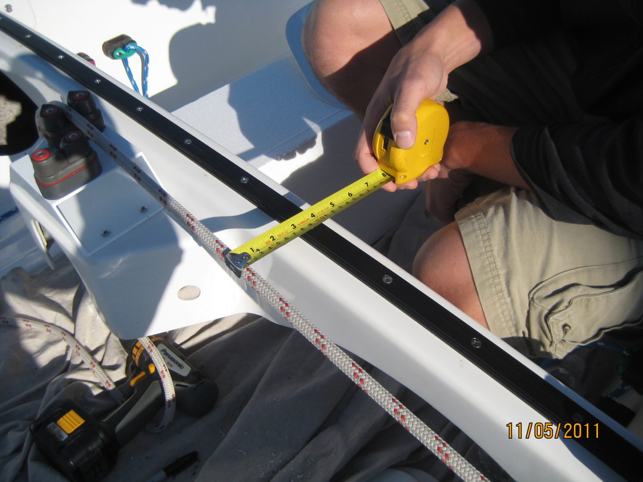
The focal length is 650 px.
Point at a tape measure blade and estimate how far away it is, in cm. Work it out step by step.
Pixel: (311, 217)
Endpoints: (231, 252), (387, 174)
Apparent size = √((387 − 231)² + (252 − 174)²) = 174 px
Actual size ≈ 18.6 cm
Depth = focal length × actual size / apparent size = 650 × 18.6 / 174 = 69.5 cm
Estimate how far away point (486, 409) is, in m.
0.59
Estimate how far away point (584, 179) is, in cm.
67.5
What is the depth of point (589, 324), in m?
0.71
